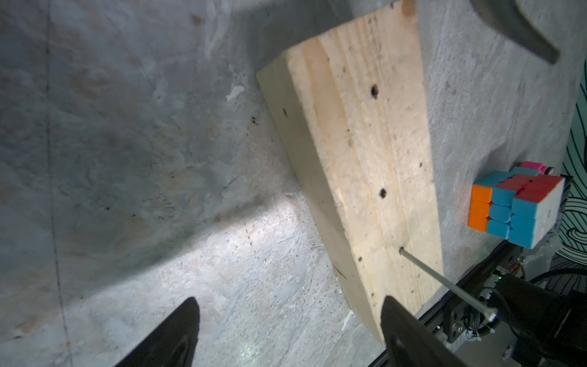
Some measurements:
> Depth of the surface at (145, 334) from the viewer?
0.119 m, roughly.
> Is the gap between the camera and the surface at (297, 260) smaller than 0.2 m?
Yes
